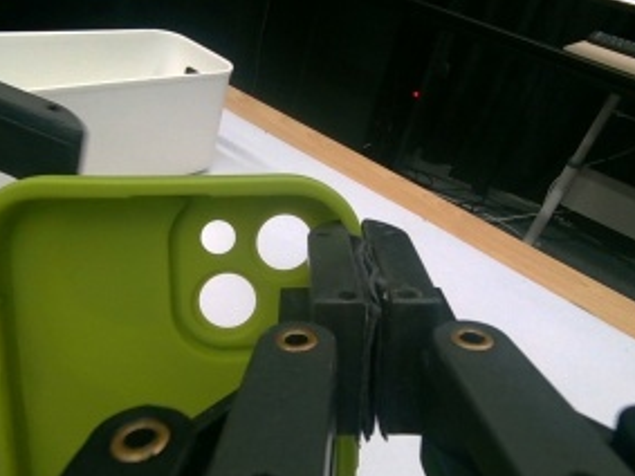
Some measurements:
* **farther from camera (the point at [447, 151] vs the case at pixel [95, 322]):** The point at [447, 151]
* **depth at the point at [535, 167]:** 184.8 cm
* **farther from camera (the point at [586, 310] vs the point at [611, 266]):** The point at [611, 266]
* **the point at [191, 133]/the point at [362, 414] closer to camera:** The point at [362, 414]
